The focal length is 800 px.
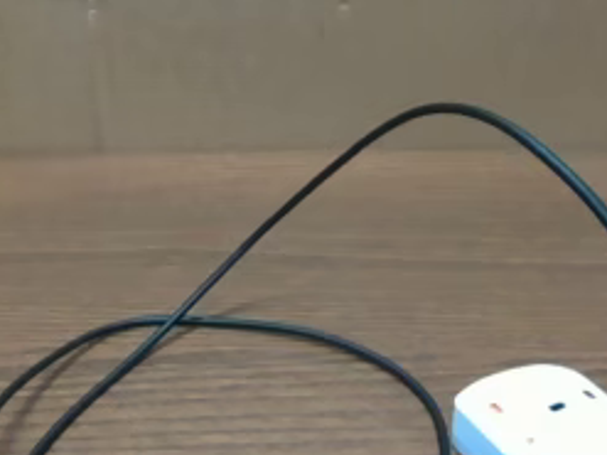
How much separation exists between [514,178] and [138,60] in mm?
294

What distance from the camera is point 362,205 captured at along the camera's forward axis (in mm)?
550

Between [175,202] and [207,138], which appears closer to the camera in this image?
[175,202]

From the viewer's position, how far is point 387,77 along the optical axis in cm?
60.9

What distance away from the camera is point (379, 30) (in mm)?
593

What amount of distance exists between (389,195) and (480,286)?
11.9cm

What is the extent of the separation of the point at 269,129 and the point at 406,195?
13.3 cm

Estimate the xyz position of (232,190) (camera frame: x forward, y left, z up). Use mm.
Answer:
(572, 52, 27)

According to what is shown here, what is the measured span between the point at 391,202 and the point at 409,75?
0.114 m

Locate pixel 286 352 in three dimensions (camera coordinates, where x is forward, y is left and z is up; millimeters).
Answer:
(409, 10, -63)

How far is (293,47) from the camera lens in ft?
1.966

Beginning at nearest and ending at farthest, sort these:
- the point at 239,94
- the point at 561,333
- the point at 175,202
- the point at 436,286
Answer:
1. the point at 561,333
2. the point at 436,286
3. the point at 175,202
4. the point at 239,94

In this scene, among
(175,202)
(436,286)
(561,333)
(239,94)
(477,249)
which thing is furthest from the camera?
(239,94)

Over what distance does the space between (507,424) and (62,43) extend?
17.27 inches

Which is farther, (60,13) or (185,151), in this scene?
(185,151)

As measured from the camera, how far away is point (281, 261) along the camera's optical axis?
48.7cm

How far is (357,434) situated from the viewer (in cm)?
36.1

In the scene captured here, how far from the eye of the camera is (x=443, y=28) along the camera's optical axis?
0.591 m

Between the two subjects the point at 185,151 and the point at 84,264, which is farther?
the point at 185,151

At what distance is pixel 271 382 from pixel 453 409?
0.085m

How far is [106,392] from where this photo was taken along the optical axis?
1.260ft

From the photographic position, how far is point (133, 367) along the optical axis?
39.9 cm

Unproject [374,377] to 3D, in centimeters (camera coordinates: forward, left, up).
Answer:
(39.4, -3.4, -7.2)
